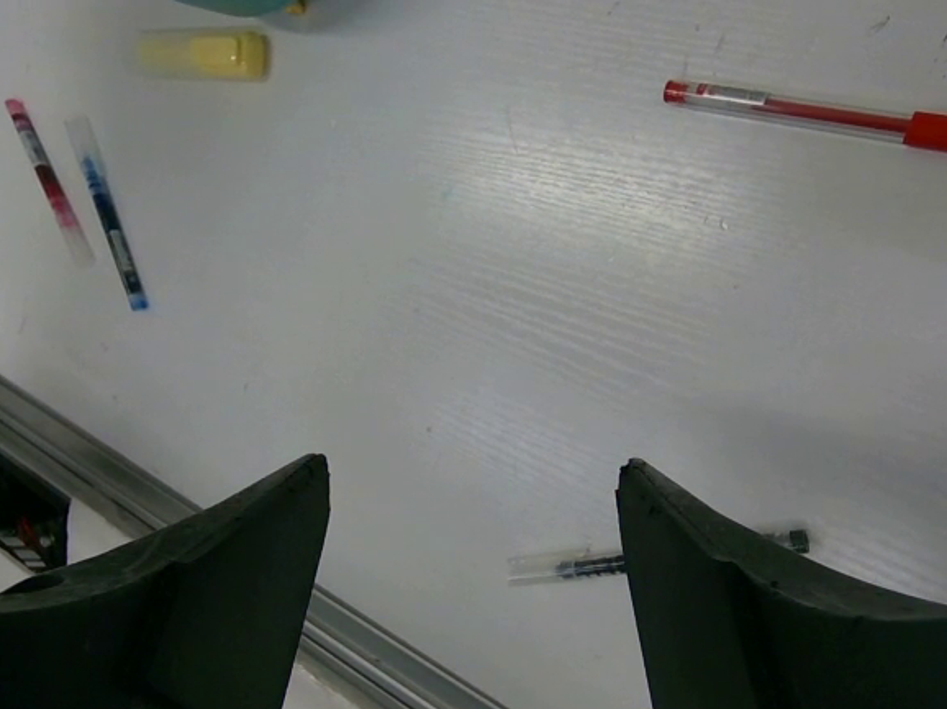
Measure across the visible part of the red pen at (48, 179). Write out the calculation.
True size ≈ 13.9 cm
Edges: (14, 101), (86, 264)
Apparent size = sqrt((86 - 14)^2 + (264 - 101)^2) = 178 px
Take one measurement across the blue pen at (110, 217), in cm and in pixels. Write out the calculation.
True size ≈ 14.6 cm
Edges: (75, 119), (144, 308)
Apparent size = sqrt((144 - 75)^2 + (308 - 119)^2) = 201 px
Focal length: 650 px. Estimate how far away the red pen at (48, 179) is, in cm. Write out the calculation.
Distance from the camera = focal length * true size / apparent size = 650 * 13.9 / 178 = 50.8 cm
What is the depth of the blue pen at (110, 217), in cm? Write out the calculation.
Distance from the camera = focal length * true size / apparent size = 650 * 14.6 / 201 = 47.2 cm
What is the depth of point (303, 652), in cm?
43.6
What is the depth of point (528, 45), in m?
0.273
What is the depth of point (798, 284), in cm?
23.7
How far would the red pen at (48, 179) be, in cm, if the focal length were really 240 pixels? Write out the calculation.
Distance from the camera = focal length * true size / apparent size = 240 * 13.9 / 178 = 18.7 cm
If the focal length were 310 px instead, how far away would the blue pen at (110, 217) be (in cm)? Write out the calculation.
Distance from the camera = focal length * true size / apparent size = 310 * 14.6 / 201 = 22.5 cm
